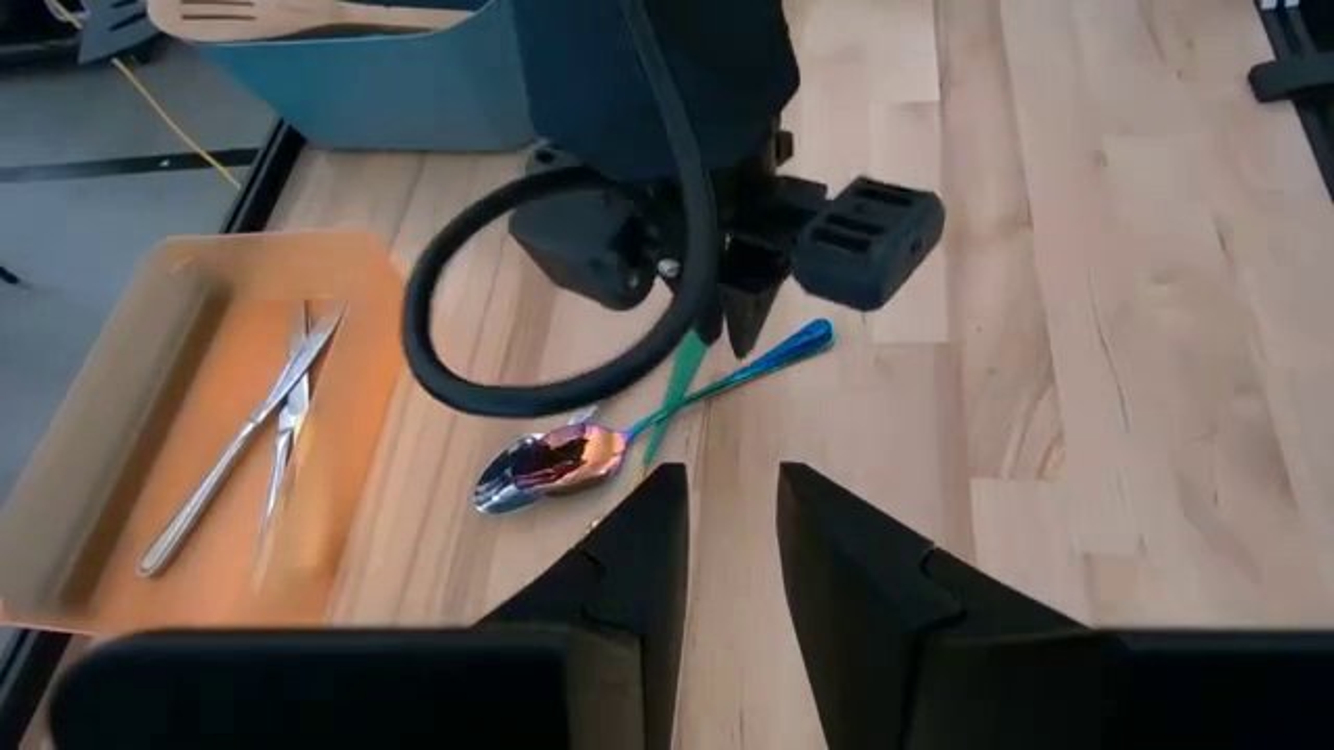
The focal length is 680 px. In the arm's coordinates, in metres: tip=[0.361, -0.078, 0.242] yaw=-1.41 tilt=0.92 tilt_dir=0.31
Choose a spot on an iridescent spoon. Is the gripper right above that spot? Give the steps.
Iridescent spoon: at (557, 461)
Where the gripper would land: (797, 693)
Offset right in the picture ≈ -0.119 m
Offset up in the picture ≈ 0.119 m
Picture right, in the arm's axes = (cos(yaw), sin(yaw)) = (cos(-1.41), sin(-1.41)) = (0.160, -0.987)
Picture up, in the arm's axes = (-sin(yaw), cos(yaw)) = (0.987, 0.160)
Move = offset right × picture right + offset up × picture up = -0.119 × (0.160, -0.987) + 0.119 × (0.987, 0.160) = (0.098, 0.136) m
Target = tip + move = (0.361, -0.078) + (0.098, 0.136) = (0.459, 0.058) m
Distance to move = √(0.098² + 0.136²) = 0.168 m
Lined up (within 0.02 m)? 0.168 ≥ 0.02, so no
